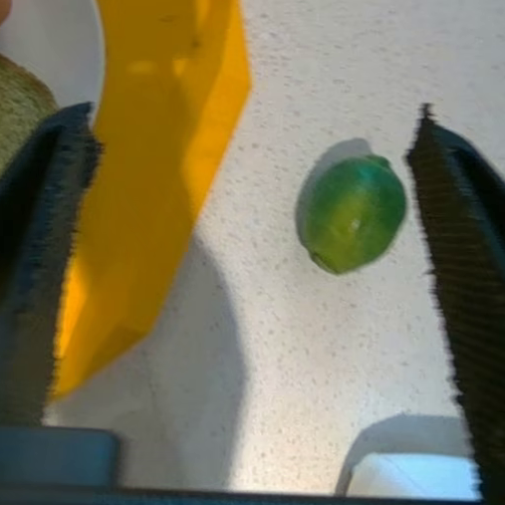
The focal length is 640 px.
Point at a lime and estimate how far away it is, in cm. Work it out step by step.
Location: (350, 217)
Edge pixels: (326, 171), (378, 257)
Span in pixels = sqrt((378 - 326)^2 + (257 - 171)^2) = 100 px
Physical span: about 6.9 cm
Distance = focal length * physical span / span in pixels = 640 * 6.9 / 100 = 44.2 cm
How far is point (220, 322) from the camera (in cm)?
45.9
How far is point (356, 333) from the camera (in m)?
0.515
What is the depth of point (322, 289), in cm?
49.3
